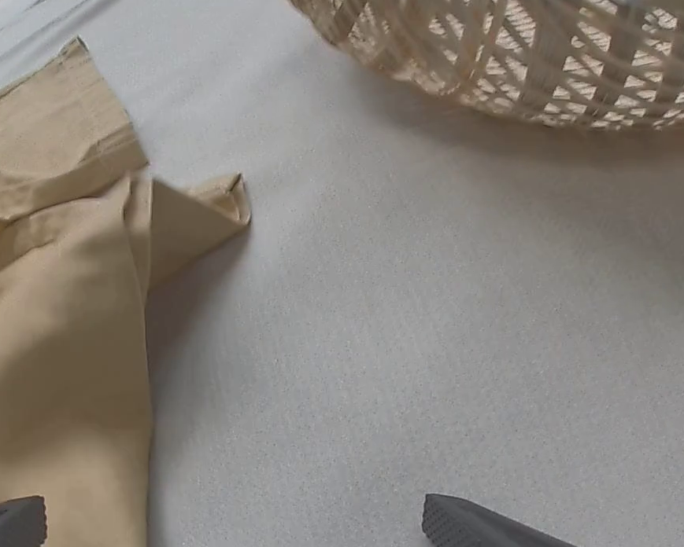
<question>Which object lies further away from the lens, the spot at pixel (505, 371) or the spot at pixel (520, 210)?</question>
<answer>the spot at pixel (520, 210)</answer>
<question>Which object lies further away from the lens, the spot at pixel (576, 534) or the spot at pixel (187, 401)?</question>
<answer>the spot at pixel (187, 401)</answer>
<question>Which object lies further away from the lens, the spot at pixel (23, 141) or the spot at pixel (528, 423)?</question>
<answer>the spot at pixel (23, 141)</answer>
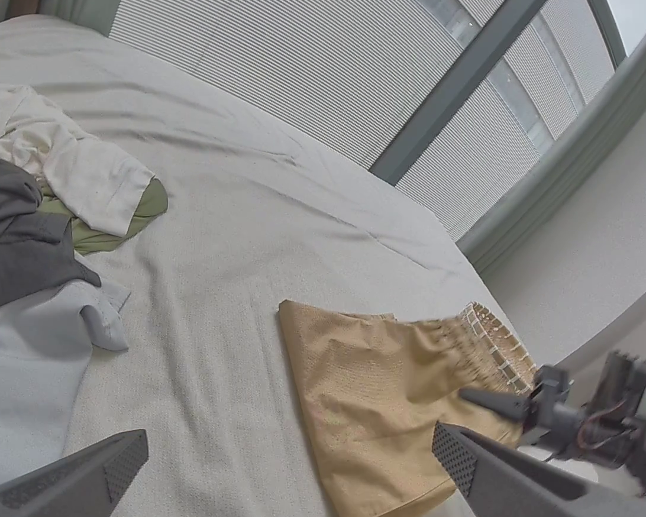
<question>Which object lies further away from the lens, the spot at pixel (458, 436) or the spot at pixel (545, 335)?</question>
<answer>the spot at pixel (545, 335)</answer>
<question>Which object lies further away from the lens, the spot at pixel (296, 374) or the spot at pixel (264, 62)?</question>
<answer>the spot at pixel (264, 62)</answer>
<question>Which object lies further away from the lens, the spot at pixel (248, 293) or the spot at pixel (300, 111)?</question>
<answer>the spot at pixel (300, 111)</answer>
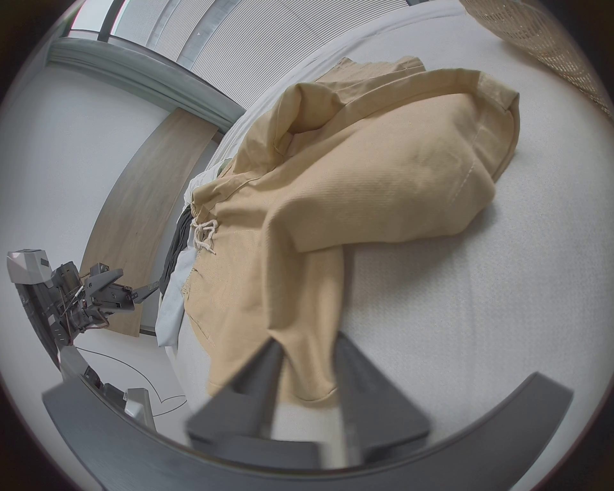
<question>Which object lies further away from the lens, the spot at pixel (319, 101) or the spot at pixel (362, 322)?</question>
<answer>the spot at pixel (319, 101)</answer>
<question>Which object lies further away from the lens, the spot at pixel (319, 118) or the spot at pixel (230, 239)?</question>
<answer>the spot at pixel (230, 239)</answer>
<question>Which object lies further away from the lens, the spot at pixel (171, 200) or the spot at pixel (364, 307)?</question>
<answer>the spot at pixel (171, 200)</answer>
